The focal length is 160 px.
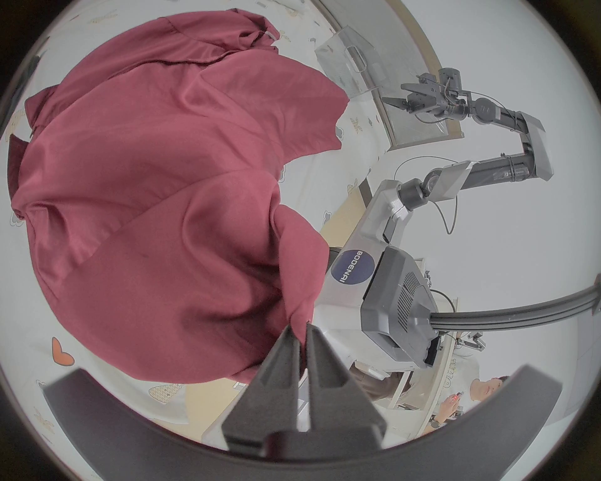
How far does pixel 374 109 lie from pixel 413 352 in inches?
39.14

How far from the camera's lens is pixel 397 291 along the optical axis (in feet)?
0.74

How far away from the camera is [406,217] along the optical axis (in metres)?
0.43

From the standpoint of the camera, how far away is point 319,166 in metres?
0.36

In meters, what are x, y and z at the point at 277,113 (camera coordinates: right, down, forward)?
(-0.038, -0.218, 0.232)

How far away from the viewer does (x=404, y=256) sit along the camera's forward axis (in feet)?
0.86

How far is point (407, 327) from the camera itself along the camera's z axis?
0.22m

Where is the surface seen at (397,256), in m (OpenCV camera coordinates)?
(0.170, 0.027, 0.259)

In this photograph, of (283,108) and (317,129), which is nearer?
(283,108)

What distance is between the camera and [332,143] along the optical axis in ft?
1.21

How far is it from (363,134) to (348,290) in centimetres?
59.3

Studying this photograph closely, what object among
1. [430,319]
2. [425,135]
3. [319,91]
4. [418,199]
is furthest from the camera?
[425,135]

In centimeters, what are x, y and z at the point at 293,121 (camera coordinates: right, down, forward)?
(-1.3, -23.1, 27.1)

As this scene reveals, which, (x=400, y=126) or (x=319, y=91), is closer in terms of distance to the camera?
(x=319, y=91)

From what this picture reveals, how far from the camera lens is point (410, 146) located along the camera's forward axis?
75.6 cm

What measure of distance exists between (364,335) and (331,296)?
0.08 metres

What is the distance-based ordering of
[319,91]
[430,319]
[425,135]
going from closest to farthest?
[430,319], [319,91], [425,135]

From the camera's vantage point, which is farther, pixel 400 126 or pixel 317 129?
pixel 400 126

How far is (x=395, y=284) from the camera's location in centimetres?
22.9

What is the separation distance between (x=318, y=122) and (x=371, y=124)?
1.529 ft

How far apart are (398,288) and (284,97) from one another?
1.245 feet

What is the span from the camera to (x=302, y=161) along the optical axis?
31.8cm

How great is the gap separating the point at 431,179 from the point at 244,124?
45.1cm
